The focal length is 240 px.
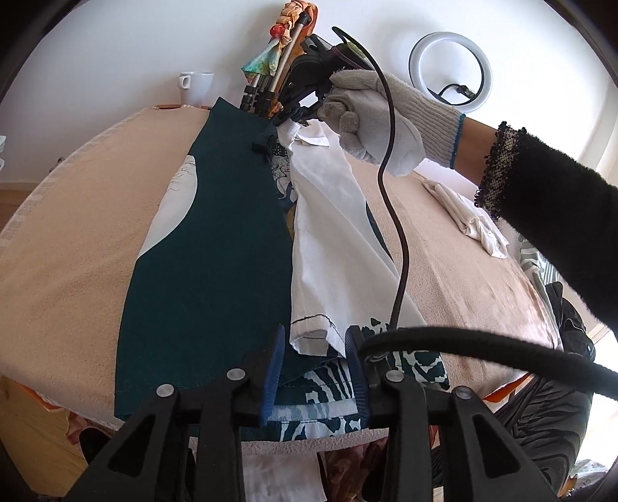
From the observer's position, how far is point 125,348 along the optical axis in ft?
0.33

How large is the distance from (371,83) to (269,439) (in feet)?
0.93

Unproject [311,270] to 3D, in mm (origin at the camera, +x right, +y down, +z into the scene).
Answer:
(0, 2, 184)

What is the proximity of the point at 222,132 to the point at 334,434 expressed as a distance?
0.42 metres

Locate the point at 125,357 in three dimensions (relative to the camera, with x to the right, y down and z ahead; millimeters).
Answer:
(-106, 52, 97)

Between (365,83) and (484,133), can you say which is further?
(365,83)

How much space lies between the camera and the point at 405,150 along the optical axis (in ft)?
0.59

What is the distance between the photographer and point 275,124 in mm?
310

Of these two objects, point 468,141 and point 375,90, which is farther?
point 375,90

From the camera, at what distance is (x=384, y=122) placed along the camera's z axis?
0.17m

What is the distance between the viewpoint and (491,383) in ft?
0.61

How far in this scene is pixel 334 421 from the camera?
0.12 m

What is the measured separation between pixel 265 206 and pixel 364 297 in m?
0.13

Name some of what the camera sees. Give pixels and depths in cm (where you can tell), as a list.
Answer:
- beige towel-covered table (77, 247)
- crumpled white cloth (471, 220): 42.3 cm

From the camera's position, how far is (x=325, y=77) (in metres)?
0.20

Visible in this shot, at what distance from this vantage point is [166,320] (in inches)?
4.83

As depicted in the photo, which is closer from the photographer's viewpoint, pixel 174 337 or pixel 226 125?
pixel 174 337

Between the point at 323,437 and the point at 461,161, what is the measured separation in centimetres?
22.8
